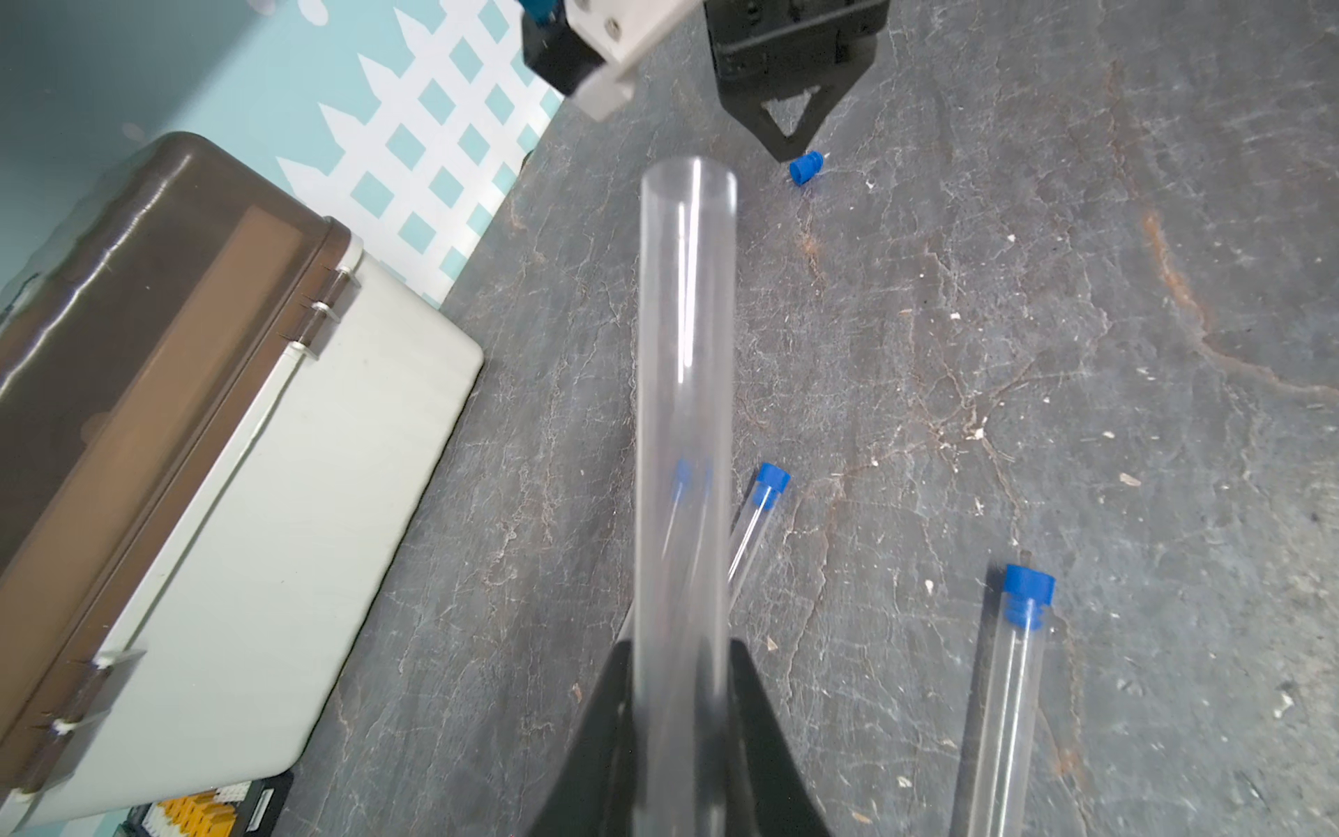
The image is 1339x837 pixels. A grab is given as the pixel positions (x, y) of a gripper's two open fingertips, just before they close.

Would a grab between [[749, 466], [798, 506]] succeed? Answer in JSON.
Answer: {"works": true}

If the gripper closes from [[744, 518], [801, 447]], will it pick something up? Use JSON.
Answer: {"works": false, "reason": "slips"}

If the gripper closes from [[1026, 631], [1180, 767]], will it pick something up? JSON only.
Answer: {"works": false, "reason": "finger_hits_object"}

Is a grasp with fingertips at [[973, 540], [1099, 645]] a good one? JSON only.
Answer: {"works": true}

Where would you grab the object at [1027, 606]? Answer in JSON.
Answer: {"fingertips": [[969, 584], [1086, 620]]}

